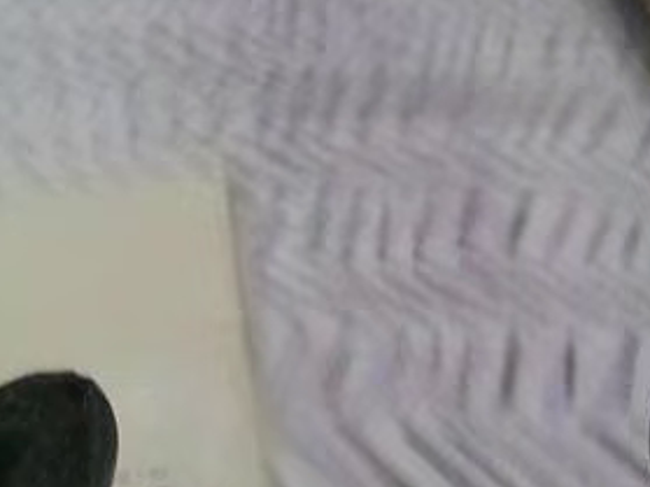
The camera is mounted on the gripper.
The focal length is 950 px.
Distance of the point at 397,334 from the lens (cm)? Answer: Estimated at 28.2 cm.
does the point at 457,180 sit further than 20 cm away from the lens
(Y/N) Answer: Y
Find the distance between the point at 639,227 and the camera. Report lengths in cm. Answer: 32.4 cm or so.
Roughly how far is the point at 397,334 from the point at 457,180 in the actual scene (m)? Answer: My estimate is 0.075 m.
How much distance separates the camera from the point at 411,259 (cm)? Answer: About 30.4 cm from the camera.
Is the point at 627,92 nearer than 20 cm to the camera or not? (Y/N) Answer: N
